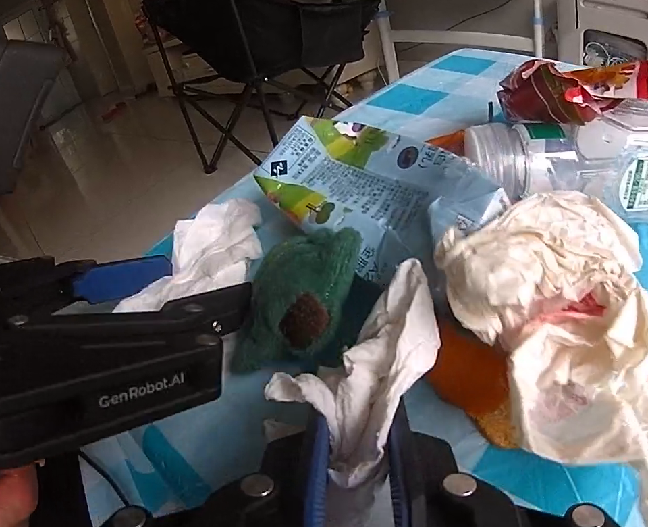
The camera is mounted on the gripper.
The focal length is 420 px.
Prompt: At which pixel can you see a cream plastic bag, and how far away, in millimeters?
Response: (574, 325), 91 mm

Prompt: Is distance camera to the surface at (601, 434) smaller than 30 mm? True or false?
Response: false

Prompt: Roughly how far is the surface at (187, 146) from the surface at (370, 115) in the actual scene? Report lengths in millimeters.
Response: about 1463 mm

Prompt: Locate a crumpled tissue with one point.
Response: (379, 359)

